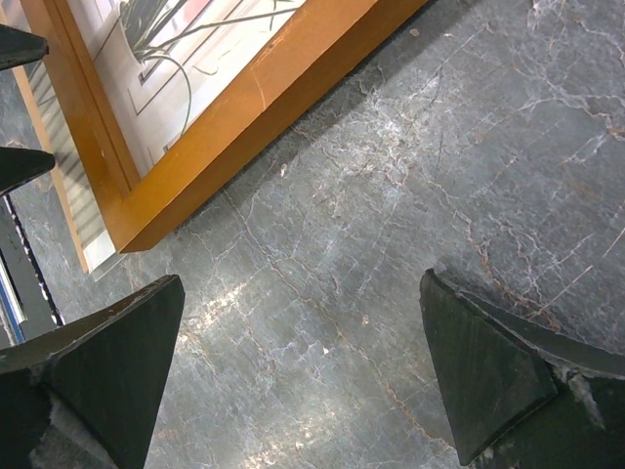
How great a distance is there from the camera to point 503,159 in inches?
5.41

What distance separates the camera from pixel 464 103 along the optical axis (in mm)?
142

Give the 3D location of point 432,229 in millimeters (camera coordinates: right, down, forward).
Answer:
(43, -2, 152)

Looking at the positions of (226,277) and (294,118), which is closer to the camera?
(294,118)

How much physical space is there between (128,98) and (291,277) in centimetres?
14.2

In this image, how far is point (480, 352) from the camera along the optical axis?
0.326ft

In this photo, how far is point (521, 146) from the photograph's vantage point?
134 mm

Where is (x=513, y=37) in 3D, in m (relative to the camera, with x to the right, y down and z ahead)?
(0.063, -0.062, 0.133)

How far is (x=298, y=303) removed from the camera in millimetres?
186

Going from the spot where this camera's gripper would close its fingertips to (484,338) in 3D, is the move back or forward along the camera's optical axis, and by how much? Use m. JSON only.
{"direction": "back", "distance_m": 0.053}

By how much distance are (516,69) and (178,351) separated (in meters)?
0.208

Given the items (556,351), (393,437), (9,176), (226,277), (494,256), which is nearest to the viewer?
(556,351)

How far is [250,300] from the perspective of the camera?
0.202 meters

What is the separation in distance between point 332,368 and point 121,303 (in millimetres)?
99

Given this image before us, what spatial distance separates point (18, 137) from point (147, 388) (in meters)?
0.300

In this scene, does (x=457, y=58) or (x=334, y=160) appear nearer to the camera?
(x=457, y=58)

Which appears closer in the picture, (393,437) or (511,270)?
(511,270)

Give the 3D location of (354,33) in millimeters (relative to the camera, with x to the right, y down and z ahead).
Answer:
(14, -68, 143)

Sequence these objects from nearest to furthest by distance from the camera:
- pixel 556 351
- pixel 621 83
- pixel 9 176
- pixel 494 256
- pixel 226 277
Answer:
pixel 556 351
pixel 621 83
pixel 494 256
pixel 226 277
pixel 9 176

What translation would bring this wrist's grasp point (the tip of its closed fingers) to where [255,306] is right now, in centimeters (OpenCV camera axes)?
(-2.3, 1.7, 5.1)

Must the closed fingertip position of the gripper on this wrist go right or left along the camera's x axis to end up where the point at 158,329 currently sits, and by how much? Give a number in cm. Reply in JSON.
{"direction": "left", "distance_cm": 4.1}

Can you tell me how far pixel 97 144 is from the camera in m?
0.223

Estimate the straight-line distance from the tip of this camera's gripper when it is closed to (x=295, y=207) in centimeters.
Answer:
4.5

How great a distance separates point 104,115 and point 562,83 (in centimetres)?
22.1

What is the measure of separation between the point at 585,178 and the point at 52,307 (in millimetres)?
340

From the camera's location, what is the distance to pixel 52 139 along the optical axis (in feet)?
0.957

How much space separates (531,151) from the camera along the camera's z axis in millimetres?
133
